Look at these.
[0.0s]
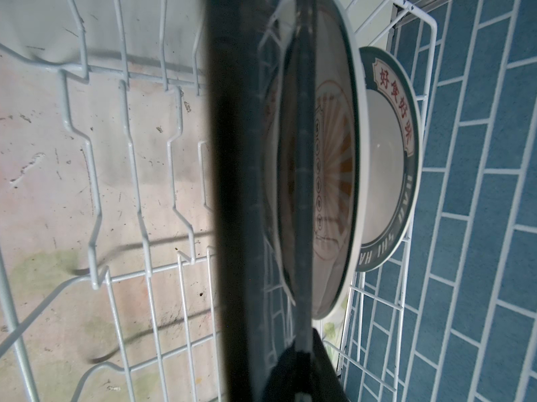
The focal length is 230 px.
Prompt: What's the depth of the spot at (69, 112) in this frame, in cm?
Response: 18.5

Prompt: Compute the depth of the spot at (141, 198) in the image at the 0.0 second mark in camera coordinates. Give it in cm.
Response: 21.4

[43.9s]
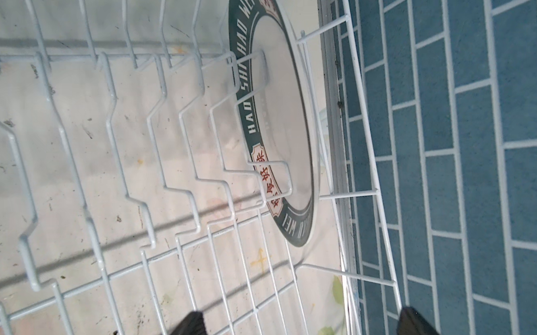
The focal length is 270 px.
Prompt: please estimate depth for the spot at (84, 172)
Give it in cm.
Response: 22.4

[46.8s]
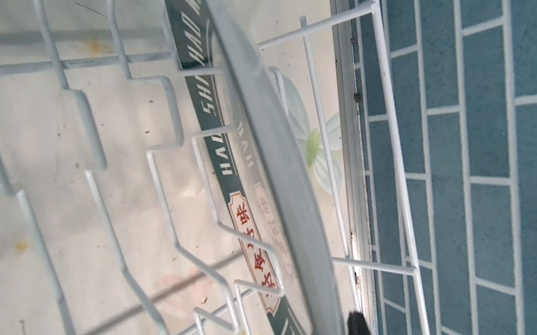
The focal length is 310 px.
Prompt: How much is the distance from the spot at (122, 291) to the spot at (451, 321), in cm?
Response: 29.6

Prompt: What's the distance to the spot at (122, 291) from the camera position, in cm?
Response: 20.3

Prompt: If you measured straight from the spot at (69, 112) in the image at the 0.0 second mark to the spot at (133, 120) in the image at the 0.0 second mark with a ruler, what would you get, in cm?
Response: 4.0

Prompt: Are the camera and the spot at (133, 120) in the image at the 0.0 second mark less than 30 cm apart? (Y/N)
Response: Y

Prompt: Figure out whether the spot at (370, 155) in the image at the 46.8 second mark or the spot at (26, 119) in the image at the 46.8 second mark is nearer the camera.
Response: spot at (26, 119) in the image at the 46.8 second mark

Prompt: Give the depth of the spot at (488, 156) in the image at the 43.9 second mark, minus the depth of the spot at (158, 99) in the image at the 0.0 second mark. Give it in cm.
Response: 5.2

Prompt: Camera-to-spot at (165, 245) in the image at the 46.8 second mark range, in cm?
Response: 21.4

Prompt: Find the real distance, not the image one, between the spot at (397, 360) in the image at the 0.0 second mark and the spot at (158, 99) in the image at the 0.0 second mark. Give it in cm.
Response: 49.1

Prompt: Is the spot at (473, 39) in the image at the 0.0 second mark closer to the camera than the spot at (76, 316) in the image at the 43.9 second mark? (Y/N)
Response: N

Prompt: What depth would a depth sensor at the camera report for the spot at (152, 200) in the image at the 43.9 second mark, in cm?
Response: 24.5

